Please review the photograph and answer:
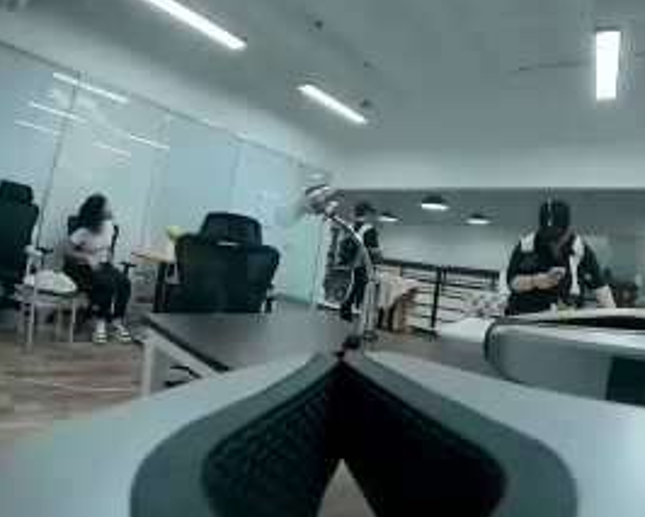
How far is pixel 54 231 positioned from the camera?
3.078 m

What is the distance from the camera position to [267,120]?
465.6 cm

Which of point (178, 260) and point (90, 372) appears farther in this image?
point (90, 372)

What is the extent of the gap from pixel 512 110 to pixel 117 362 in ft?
17.156

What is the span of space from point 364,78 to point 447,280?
124.23 inches

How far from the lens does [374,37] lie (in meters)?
3.792

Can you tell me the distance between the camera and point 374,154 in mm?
5635

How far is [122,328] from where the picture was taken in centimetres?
308.1

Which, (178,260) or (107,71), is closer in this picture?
(178,260)

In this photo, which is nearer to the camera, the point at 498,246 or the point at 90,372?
the point at 90,372

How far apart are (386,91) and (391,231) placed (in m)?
2.339

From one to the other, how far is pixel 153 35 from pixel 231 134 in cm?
150.6

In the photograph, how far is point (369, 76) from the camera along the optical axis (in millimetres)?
4709

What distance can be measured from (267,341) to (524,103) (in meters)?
4.836

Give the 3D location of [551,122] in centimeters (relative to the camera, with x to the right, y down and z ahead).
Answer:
(300.2, -165.6, 404.0)

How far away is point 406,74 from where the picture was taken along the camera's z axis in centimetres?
452.7

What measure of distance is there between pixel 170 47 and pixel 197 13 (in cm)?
124.2

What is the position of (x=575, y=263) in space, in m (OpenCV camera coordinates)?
(1.234, 0.069, 1.598)

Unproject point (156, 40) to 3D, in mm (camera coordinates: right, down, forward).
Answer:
(-1844, -2298, 3297)

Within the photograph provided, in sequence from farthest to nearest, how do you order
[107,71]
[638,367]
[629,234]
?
[629,234], [107,71], [638,367]

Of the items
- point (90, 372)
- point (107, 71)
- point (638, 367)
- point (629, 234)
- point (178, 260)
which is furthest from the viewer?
point (629, 234)

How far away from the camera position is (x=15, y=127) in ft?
8.525

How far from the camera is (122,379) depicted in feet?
7.365
